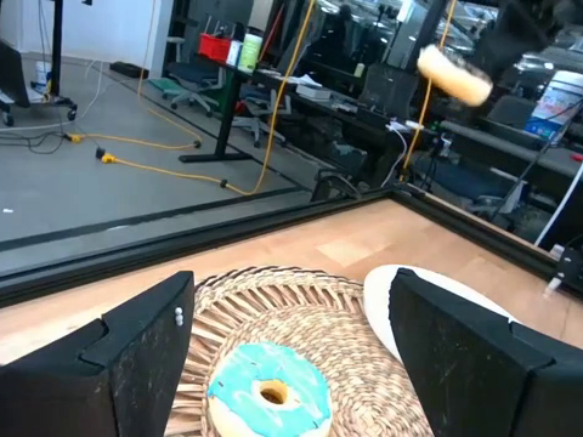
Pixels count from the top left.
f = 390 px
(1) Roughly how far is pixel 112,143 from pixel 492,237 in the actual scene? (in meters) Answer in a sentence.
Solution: My estimate is 2.58 m.
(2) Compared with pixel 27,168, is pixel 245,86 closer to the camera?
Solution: No
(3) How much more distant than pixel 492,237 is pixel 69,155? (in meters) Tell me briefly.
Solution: Something like 1.55 m.
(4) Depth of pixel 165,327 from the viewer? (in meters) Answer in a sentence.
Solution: It's about 0.08 m away.
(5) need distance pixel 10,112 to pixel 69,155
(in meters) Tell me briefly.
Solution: Estimated: 0.60 m.
